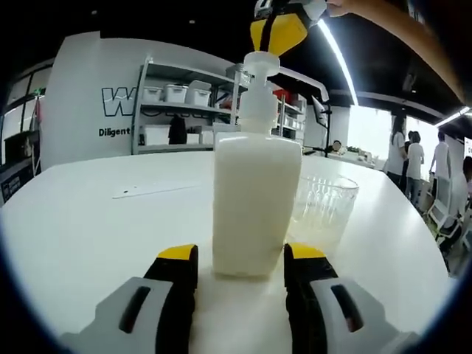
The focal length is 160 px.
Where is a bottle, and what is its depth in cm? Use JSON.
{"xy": [258, 165], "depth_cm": 9.3}
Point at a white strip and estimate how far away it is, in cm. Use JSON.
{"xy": [346, 73], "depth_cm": 212.3}
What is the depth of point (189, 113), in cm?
240.6
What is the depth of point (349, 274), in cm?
10.8
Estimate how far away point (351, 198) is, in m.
0.116
